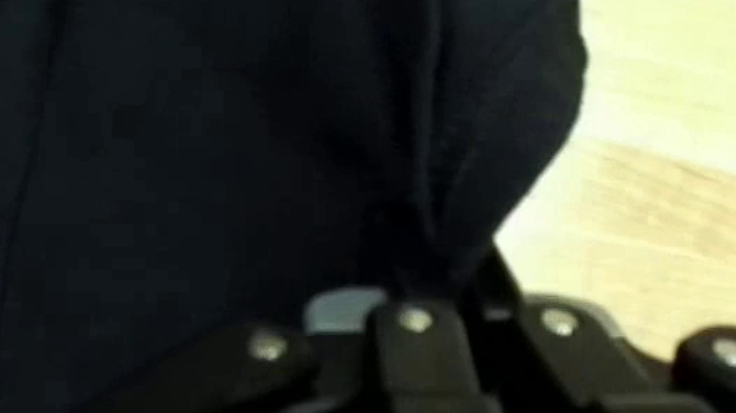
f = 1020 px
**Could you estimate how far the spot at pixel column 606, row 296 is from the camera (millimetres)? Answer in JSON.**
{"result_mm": 335}

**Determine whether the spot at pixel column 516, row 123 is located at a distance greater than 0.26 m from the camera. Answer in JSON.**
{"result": false}

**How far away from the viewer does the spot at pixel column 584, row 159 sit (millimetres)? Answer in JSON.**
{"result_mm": 327}

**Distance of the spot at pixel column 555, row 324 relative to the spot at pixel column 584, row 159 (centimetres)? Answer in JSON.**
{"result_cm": 20.1}

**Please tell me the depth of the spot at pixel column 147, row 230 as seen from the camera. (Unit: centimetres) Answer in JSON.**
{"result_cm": 18.9}

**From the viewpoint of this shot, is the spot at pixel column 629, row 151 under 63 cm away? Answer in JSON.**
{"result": true}

